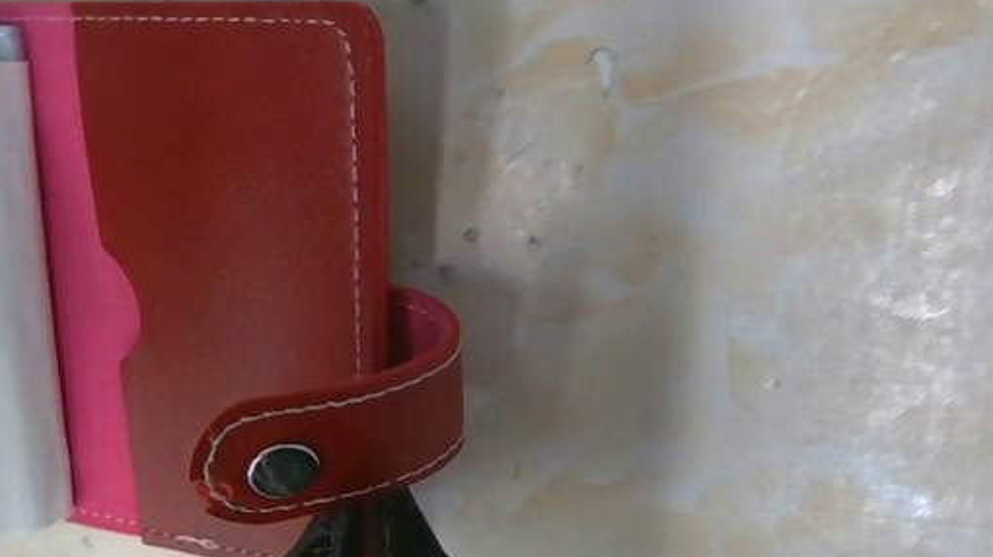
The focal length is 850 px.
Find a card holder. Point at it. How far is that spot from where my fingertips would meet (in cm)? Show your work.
Where the fingertips would meet: pixel (375, 498), depth ≈ 14.9 cm
Card holder: pixel (250, 347), depth ≈ 14.6 cm
Forward = object depth − fingertip depth = 14.6 − 14.9 = -0.3 cm
Right of the fingertips ≈ -2.2 cm
Down from the fingertips ≈ -2.6 cm
Distance = √(forward² + right² + down²) = √((-0.3)² + (-2.2)² + (-2.6)²) = 3.4 cm
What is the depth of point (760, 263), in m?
0.123
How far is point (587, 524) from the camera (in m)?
0.144
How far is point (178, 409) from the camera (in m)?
0.158
